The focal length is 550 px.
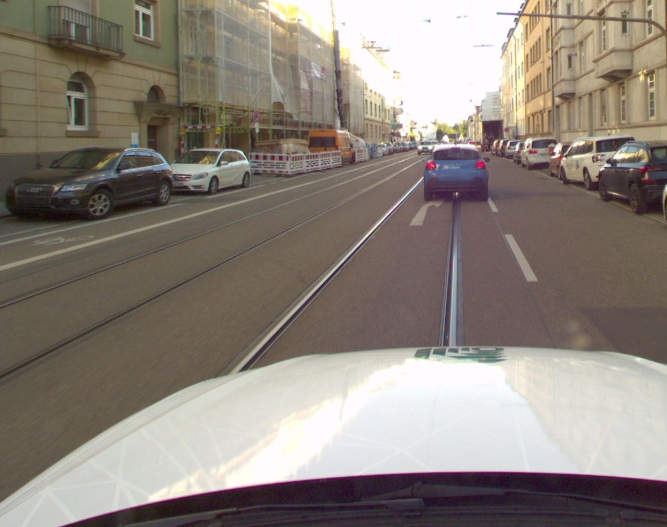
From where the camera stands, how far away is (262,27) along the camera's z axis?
95.6 feet

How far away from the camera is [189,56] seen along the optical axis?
24346 millimetres

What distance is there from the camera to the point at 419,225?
1006 centimetres

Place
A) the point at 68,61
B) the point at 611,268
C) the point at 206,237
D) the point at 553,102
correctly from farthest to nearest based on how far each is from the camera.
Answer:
the point at 553,102 → the point at 68,61 → the point at 206,237 → the point at 611,268

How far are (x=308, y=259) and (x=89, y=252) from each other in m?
3.48

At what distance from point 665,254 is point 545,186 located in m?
11.7

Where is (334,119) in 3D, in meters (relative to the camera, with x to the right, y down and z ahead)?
(0.21, -11.80, 45.80)

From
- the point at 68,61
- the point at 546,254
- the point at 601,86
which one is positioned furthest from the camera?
the point at 601,86

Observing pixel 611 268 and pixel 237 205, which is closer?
pixel 611 268

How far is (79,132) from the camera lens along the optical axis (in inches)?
764

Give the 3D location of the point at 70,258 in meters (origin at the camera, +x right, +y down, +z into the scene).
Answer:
(-3.57, -0.17, 8.88)

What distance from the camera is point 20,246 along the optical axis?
10.6 metres

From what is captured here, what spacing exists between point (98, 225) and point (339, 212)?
4935 millimetres

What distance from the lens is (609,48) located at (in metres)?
20.9

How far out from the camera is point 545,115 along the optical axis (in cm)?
4333

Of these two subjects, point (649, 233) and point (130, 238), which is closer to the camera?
point (649, 233)

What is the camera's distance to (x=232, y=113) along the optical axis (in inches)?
1035

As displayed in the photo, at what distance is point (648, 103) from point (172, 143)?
2006 centimetres

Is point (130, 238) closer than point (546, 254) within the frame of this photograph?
No

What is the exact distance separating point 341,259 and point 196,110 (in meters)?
23.0

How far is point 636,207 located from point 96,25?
1832cm

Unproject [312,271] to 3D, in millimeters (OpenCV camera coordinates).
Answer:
(-188, 75, 6966)

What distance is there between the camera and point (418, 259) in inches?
285
